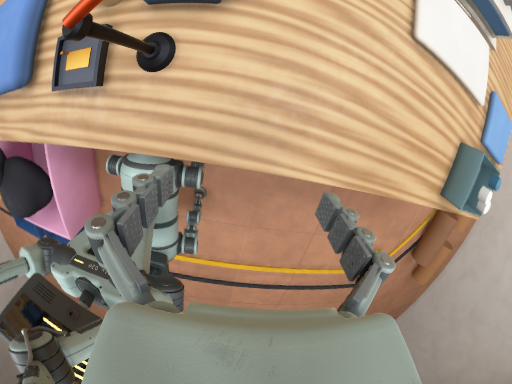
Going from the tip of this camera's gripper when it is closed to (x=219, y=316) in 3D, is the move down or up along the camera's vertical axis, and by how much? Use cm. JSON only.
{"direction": "down", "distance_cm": 3.1}

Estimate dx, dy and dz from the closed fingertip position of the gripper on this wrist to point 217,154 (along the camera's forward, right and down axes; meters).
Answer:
(0.353, -0.095, -0.097)

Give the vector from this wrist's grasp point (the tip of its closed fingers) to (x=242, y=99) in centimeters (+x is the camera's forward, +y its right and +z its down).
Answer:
(29.2, -2.7, -22.2)

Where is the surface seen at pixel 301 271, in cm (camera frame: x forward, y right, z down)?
(186.6, 46.1, 80.5)

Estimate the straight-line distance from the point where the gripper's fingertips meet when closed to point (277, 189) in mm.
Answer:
1302

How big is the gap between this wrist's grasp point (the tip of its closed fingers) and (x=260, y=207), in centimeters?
136.1

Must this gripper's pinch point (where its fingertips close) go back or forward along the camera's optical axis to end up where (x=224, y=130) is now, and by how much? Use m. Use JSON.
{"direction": "forward", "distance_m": 0.325}

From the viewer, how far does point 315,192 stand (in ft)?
4.827

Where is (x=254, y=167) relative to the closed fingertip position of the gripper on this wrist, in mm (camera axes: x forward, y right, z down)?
(376, 1, -65)

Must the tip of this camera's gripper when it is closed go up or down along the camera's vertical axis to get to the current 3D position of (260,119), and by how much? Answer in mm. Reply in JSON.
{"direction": "up", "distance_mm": 178}

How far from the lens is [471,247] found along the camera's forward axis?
1.952 m

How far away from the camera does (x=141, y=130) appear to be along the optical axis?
0.454 meters

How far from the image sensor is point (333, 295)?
220.8 cm

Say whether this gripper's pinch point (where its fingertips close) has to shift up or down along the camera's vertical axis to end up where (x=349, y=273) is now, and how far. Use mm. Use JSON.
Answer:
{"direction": "down", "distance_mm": 48}

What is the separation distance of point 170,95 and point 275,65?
266 millimetres

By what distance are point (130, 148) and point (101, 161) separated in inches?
46.11

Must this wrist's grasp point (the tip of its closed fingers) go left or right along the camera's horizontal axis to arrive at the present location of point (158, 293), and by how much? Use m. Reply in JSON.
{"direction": "left", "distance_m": 0.205}

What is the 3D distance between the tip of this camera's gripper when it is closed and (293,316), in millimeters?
110

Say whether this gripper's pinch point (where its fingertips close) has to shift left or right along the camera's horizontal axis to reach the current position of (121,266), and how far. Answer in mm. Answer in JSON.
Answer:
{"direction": "left", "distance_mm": 42}

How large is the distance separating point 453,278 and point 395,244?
7.930 ft
